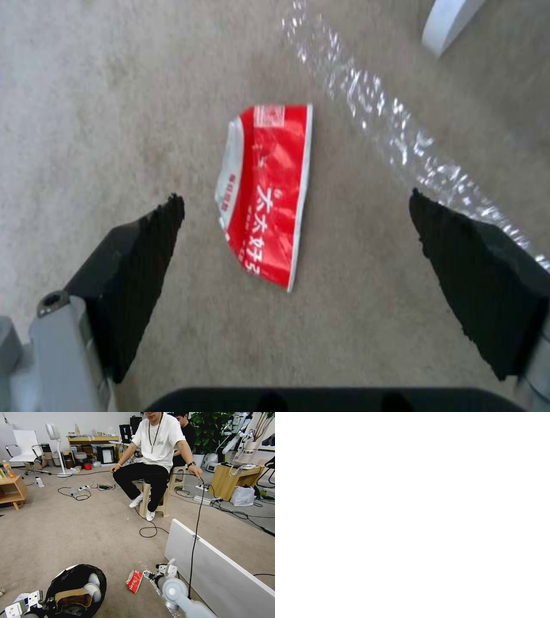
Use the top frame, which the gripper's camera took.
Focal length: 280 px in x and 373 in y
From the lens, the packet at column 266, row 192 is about 13 inches away.
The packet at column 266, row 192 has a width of 4 inches.
